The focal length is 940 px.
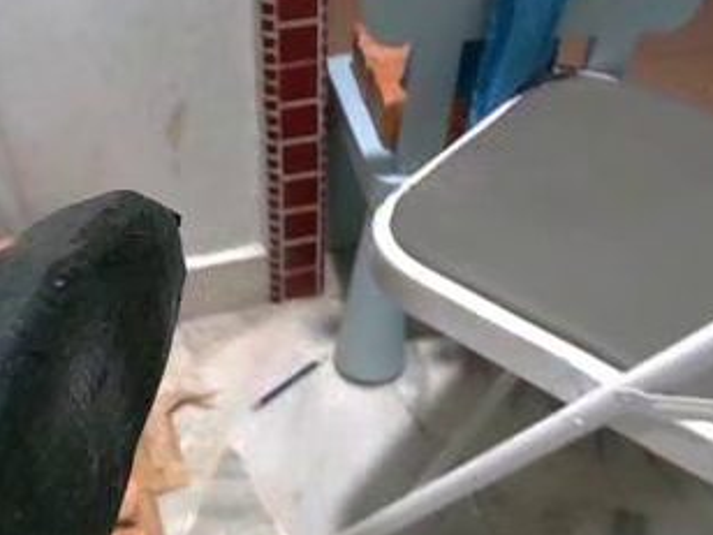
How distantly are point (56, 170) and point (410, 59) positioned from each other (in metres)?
0.411

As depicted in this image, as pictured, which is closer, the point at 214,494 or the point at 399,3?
the point at 399,3

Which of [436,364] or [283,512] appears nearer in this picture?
[283,512]

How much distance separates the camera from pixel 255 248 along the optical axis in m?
1.185

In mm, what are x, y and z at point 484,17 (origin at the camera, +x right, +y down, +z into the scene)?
(120, -232, 850)

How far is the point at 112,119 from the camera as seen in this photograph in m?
1.011

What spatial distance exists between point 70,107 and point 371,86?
0.322m

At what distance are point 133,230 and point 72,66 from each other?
932 millimetres

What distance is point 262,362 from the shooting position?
1.163m

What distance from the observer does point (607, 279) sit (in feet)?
2.239

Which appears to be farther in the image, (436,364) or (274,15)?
(436,364)

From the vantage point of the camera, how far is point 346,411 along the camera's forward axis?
1.110 m

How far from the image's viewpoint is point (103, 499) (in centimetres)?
8.3

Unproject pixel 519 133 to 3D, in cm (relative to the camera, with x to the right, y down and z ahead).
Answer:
(14.7, -12.0, 82.5)

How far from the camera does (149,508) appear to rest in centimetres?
82.8

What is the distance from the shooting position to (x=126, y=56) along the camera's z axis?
38.24 inches

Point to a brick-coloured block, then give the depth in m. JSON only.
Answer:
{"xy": [383, 82], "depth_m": 0.996}

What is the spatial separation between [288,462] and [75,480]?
3.288 feet
